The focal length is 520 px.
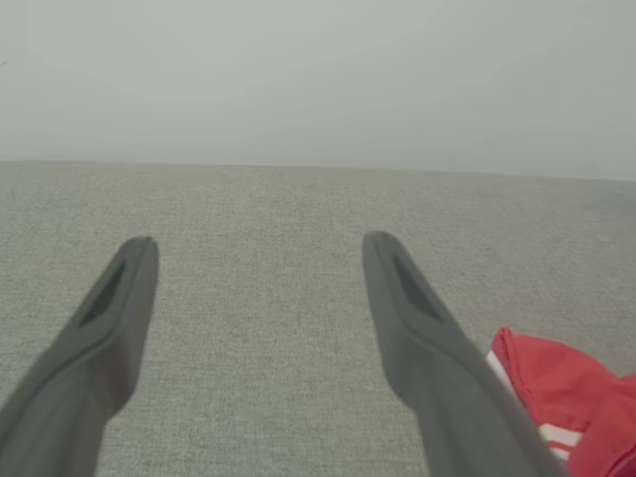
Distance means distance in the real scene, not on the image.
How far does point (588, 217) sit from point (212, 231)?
320 mm

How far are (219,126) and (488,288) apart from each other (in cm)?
42.7

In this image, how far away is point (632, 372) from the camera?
0.31 m

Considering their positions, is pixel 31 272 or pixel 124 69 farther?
pixel 124 69

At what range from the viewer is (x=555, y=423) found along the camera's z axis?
25.4 cm

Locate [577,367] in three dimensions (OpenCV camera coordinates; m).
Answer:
(0.132, 0.066, 0.275)

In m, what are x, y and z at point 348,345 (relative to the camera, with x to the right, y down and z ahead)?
(0.017, 0.061, 0.304)

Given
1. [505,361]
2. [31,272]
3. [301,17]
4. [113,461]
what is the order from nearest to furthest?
1. [113,461]
2. [505,361]
3. [31,272]
4. [301,17]

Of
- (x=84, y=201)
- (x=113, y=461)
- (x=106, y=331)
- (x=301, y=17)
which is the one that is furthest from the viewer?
(x=301, y=17)

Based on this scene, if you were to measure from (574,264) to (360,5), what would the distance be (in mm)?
379

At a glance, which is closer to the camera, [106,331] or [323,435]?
[106,331]

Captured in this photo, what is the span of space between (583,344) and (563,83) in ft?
1.52

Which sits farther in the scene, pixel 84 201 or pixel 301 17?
pixel 301 17

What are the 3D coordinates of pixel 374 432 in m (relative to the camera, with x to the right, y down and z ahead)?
(0.027, 0.095, 0.261)

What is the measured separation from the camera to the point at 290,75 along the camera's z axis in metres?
0.63

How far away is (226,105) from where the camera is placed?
25.39 inches

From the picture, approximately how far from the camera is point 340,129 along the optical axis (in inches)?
26.55

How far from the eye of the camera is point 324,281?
350 millimetres

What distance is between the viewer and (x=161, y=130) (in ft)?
2.16

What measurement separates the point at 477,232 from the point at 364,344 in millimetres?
163

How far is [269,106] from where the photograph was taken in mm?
650

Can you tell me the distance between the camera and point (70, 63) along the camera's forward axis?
1.981ft

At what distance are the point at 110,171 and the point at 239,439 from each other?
1.068ft
